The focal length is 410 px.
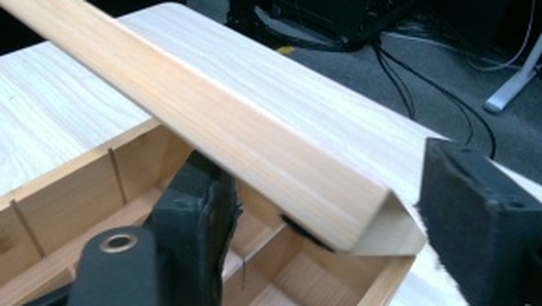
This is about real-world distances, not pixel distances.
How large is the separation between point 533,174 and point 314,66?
95.3 cm

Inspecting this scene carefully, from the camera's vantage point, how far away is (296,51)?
1850 millimetres

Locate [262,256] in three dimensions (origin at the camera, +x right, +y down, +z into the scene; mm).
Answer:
(-5, 68, 270)

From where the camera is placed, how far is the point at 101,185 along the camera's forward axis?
320 millimetres

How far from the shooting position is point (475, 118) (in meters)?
1.606

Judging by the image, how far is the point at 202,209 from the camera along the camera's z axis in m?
0.071

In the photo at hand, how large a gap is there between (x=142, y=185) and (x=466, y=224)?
31.7 centimetres

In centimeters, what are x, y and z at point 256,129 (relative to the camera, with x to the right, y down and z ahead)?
(-0.3, -0.5, 8.1)

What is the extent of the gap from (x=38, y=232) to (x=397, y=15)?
2022 mm

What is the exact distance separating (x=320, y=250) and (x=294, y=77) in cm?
28.0

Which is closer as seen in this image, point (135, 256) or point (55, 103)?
point (135, 256)

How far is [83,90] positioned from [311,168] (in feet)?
1.530

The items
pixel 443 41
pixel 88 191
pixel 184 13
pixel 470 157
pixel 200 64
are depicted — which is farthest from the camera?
pixel 443 41

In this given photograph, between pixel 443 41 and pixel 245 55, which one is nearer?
pixel 245 55

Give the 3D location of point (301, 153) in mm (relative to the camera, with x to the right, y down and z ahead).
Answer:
(6, 0, 77)

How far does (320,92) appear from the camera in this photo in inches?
20.30

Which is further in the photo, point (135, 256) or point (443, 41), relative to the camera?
point (443, 41)

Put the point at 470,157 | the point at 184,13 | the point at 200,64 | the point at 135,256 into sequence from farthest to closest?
the point at 184,13 → the point at 200,64 → the point at 470,157 → the point at 135,256

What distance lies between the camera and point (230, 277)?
0.245 m

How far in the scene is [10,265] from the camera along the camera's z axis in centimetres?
29.3

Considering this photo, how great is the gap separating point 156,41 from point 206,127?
0.529m

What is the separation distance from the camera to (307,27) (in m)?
1.878

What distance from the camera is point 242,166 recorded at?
0.079 metres
